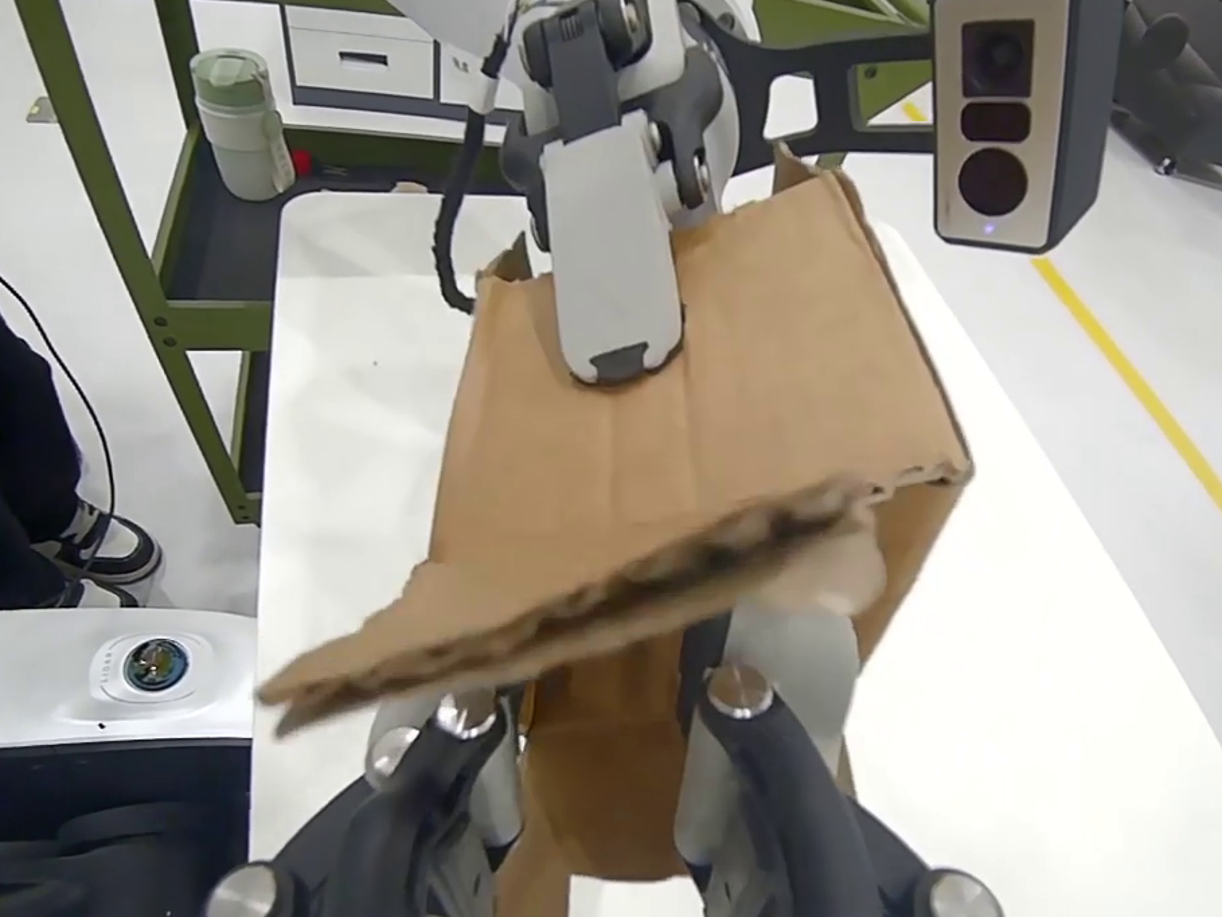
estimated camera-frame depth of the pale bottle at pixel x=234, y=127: 66 cm
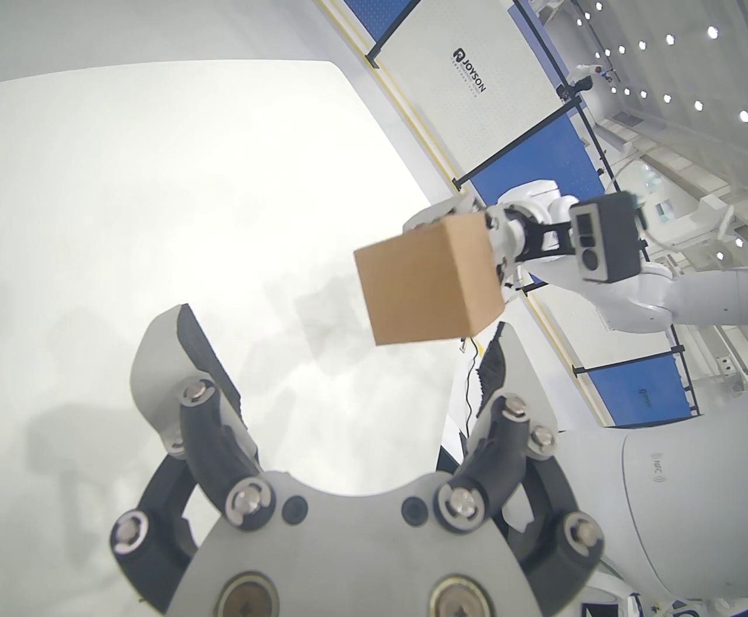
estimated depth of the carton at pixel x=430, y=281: 19 cm
